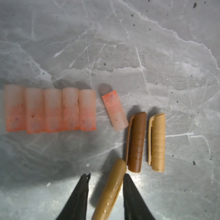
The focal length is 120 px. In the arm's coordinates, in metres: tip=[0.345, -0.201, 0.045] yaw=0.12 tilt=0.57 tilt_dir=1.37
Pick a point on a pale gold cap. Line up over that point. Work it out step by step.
Pale gold cap: pixel (158, 142)
Where the gripper would land: (98, 166)
Offset right in the image ≈ 0.063 m
Offset up in the image ≈ 0.022 m
Image right, in the arm's axes = (cos(yaw), sin(yaw)) = (cos(0.12), sin(0.12)) = (0.993, 0.120)
Image up, in the arm's axes = (-sin(yaw), cos(yaw)) = (-0.120, 0.993)
Move = offset right * image right + offset up * image up = 0.063 * (0.993, 0.120) + 0.022 * (-0.120, 0.993) = (0.060, 0.029) m
New position = tip + move = (0.345, -0.201) + (0.060, 0.029) = (0.405, -0.172) m
Length of the move = sqrt(0.060^2 + 0.029^2) = 0.067 m
Lined up before the move (within 0.02 m)? 0.067 >= 0.02, so no
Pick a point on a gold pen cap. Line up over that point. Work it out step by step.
Gold pen cap: pixel (111, 188)
Where the gripper would land: (98, 166)
Offset right in the image ≈ 0.012 m
Offset up in the image ≈ -0.019 m
Image right, in the arm's axes = (cos(yaw), sin(yaw)) = (cos(0.12), sin(0.12)) = (0.993, 0.120)
Image up, in the arm's axes = (-sin(yaw), cos(yaw)) = (-0.120, 0.993)
Move = offset right * image right + offset up * image up = 0.012 * (0.993, 0.120) + (-0.019) * (-0.120, 0.993) = (0.014, -0.017) m
New position = tip + move = (0.345, -0.201) + (0.014, -0.017) = (0.359, -0.218) m
Length of the move = sqrt(0.014^2 + (-0.017)^2) = 0.022 m
Lined up before the move (within 0.02 m)? 0.022 >= 0.02, so no
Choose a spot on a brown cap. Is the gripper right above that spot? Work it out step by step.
Brown cap: pixel (136, 141)
Where the gripper would land: (98, 166)
Offset right in the image ≈ 0.038 m
Offset up in the image ≈ 0.024 m
Image right, in the arm's axes = (cos(yaw), sin(yaw)) = (cos(0.12), sin(0.12)) = (0.993, 0.120)
Image up, in the arm's axes = (-sin(yaw), cos(yaw)) = (-0.120, 0.993)
Move = offset right * image right + offset up * image up = 0.038 * (0.993, 0.120) + 0.024 * (-0.120, 0.993) = (0.035, 0.028) m
New position = tip + move = (0.345, -0.201) + (0.035, 0.028) = (0.380, -0.173) m
Length of the move = sqrt(0.035^2 + 0.028^2) = 0.045 m
Lined up (within 0.02 m)? 0.045 >= 0.02, so no
